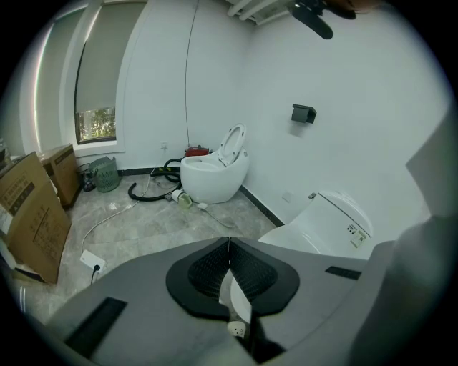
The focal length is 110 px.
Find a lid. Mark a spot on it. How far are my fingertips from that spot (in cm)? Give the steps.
Where the fingertips would meet: at (236, 231), depth ~ 11.0 cm
Lid: at (232, 150), depth ~ 94.6 cm
Forward = object depth - fingertip depth = 94.6 - 11.0 = 83.6 cm
Right of the fingertips ~ 2.3 cm
Down from the fingertips ~ -34.1 cm
Distance = sqrt(forward**2 + right**2 + down**2) = sqrt(83.6**2 + 2.3**2 + (-34.1)**2) = 90.3 cm
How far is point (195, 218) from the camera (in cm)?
92.1
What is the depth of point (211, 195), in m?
1.031
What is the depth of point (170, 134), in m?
1.242
